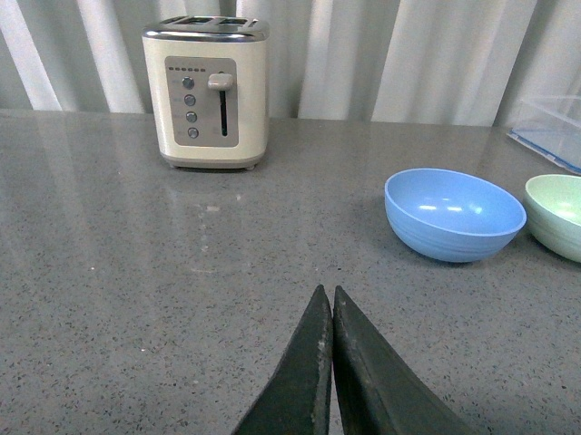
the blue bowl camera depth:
40.1 cm
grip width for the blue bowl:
11.5 cm
